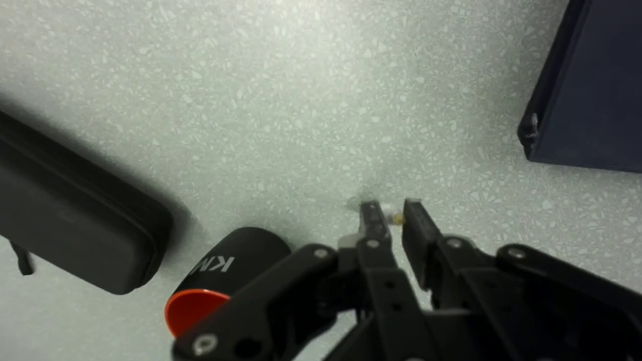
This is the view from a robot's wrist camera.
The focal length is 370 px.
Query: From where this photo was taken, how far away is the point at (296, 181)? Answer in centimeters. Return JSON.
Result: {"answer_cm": 30}
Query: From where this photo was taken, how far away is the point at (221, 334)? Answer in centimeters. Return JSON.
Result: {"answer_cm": 9}
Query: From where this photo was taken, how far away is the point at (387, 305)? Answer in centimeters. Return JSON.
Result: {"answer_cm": 9}
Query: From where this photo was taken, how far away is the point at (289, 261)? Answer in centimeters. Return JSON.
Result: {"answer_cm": 12}
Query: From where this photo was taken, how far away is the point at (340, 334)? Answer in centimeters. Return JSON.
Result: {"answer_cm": 38}
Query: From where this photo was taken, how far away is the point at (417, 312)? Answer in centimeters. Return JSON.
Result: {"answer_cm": 9}
